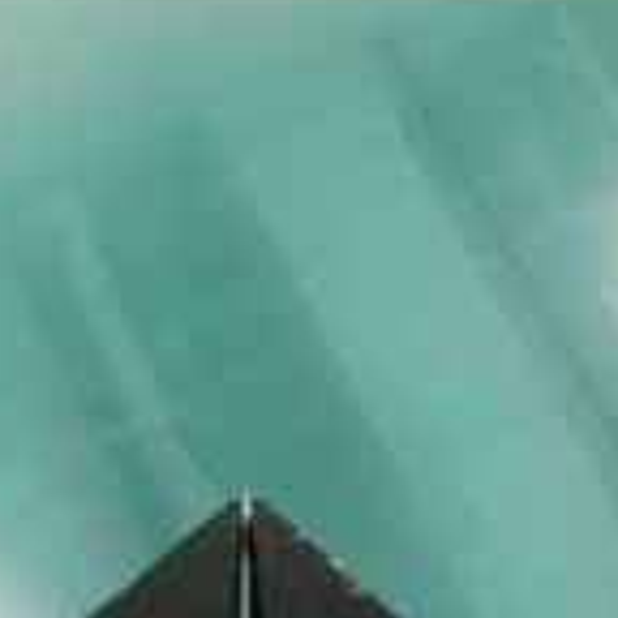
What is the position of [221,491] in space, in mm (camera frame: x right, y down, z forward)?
(-41, 85, 475)

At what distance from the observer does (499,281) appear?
0.522 metres

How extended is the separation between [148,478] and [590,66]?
324 mm

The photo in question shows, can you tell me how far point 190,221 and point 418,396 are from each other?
0.476 feet

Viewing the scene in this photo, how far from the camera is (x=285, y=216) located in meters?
0.528

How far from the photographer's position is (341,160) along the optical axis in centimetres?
54.0

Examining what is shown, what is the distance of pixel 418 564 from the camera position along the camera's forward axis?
1.545 ft

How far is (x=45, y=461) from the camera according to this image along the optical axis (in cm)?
47.4

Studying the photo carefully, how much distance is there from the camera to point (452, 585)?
18.46 inches

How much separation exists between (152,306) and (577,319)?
0.210m

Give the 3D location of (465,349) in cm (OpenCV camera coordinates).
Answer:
(7.6, 2.0, 50.8)

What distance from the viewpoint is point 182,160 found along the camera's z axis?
538mm

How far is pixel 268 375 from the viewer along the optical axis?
0.496 metres

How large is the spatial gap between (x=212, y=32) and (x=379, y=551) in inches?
11.58

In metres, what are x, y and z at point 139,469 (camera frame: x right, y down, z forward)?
(-0.079, 0.075, 0.477)

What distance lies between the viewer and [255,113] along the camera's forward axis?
1.801 ft

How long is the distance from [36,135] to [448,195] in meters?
0.214

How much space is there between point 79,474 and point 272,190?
0.174 m
